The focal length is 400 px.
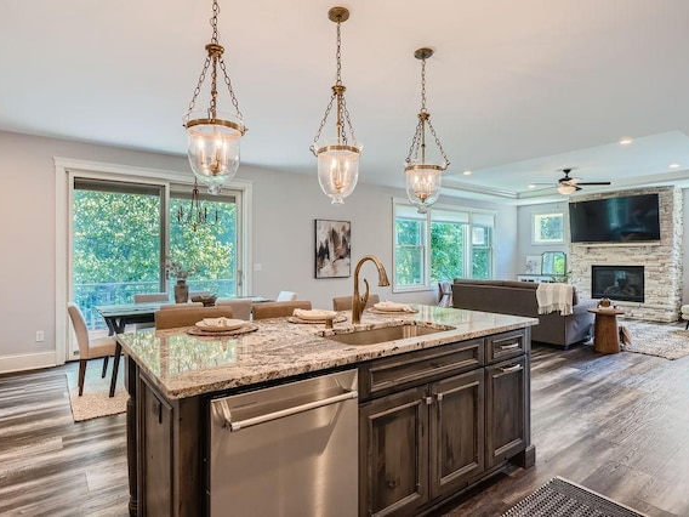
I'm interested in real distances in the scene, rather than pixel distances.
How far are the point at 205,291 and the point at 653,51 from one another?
4986mm

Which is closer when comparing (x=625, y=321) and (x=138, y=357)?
(x=138, y=357)

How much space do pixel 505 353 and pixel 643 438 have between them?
1.59 m

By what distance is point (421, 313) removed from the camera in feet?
9.19

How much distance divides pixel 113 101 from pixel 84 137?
145 centimetres

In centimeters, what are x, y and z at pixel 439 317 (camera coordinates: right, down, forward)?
(63, 39, 265)

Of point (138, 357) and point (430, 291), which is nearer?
point (138, 357)

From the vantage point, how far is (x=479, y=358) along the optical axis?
2206 millimetres

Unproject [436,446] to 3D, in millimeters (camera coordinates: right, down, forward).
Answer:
(454, 933, 1978)

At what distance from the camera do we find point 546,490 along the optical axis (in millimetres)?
2290

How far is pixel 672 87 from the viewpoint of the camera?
3.36 metres

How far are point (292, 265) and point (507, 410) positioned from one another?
4.64 metres

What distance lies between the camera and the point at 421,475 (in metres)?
1.92

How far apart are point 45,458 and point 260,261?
12.7ft

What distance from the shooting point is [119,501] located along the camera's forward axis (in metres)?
2.14

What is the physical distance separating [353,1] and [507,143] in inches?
137

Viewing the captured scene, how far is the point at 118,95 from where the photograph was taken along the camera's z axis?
135 inches

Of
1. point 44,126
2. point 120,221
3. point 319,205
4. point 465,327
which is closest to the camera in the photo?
point 465,327

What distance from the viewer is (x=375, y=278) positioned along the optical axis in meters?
7.85

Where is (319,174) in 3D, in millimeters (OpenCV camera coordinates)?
(-177, -593, 2786)

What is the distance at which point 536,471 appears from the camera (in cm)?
251

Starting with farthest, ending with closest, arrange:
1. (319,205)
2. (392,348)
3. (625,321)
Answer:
1. (625,321)
2. (319,205)
3. (392,348)

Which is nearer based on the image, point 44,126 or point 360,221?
point 44,126
